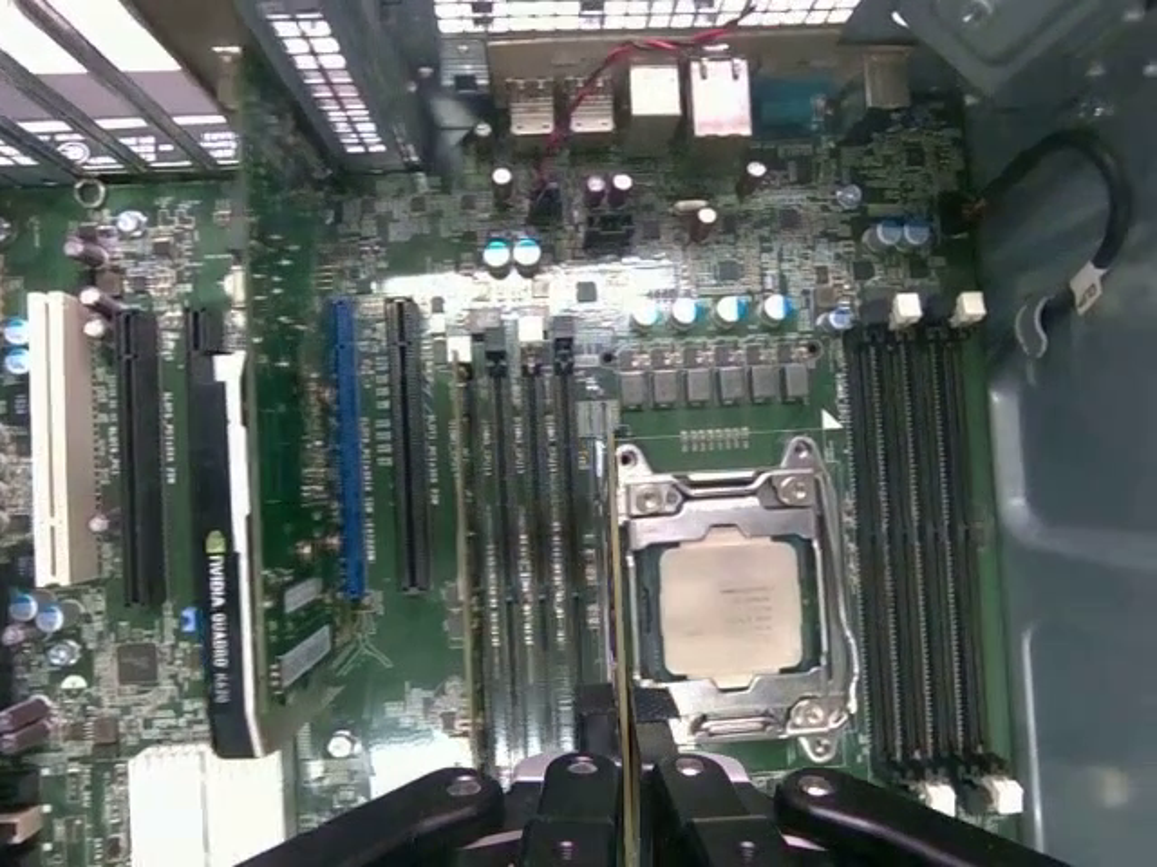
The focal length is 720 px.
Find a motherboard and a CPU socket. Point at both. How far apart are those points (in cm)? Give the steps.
Motherboard: pixel (496, 465), depth ~ 22.3 cm
CPU socket: pixel (733, 551), depth ~ 22.1 cm
Difference in the image plane ~ 7.8 cm
Depth difference = 22.3 - 22.1 = 0.2 cm
Total distance = sqrt(difference in the image plane**2 + depth difference**2) = sqrt(7.8**2 + 0.2**2) = 7.8 cm
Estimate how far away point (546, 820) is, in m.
0.097
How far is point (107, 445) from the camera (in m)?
0.218
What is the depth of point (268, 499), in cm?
15.9
